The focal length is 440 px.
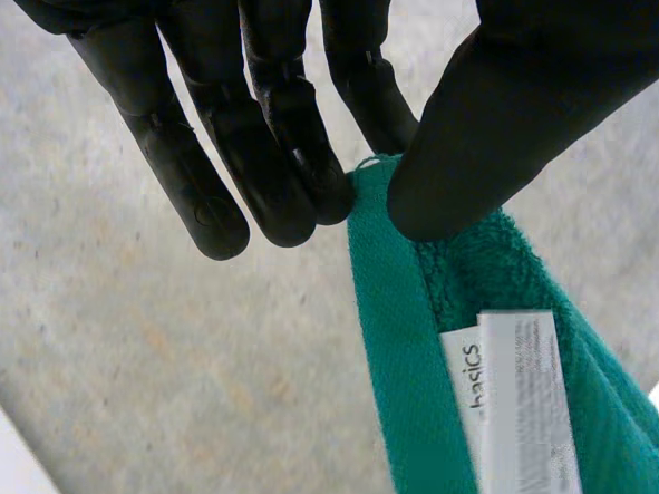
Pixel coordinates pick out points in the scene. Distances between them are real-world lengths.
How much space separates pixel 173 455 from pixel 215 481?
0.235 ft

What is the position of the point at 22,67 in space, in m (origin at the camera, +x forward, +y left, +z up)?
(0.727, 0.504, 0.296)

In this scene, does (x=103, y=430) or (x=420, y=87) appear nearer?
(x=103, y=430)

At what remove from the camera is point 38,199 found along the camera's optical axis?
68.8 cm

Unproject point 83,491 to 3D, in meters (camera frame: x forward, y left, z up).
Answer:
(0.612, 0.346, -0.343)

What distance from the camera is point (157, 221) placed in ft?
2.238

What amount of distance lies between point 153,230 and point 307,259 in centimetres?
24.2

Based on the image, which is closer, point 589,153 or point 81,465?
point 81,465

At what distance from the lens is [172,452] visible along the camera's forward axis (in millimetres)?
631

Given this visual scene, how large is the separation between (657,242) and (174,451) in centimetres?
86.9

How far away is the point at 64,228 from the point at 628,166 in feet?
3.171

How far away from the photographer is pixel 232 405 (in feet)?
2.127

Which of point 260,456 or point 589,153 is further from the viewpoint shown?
point 589,153

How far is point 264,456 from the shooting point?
636 millimetres

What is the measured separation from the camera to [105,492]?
0.614m

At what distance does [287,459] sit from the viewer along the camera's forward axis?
2.086 ft

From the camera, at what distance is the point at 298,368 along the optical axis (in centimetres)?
66.2

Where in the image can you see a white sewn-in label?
[516, 415]
